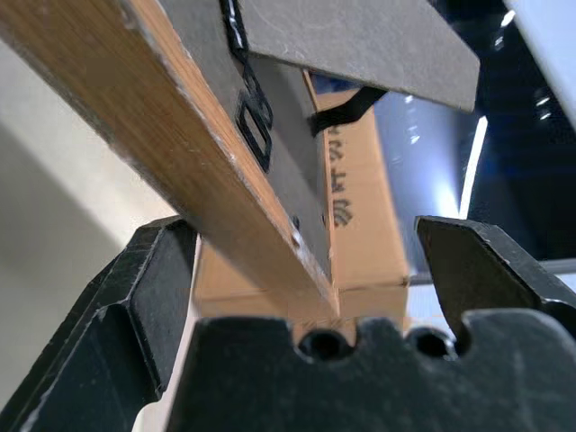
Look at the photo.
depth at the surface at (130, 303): 6.1 cm
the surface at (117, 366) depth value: 6.0 cm
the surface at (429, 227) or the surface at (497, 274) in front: the surface at (497, 274)
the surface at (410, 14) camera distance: 13.5 cm
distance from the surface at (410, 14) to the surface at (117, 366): 14.9 cm
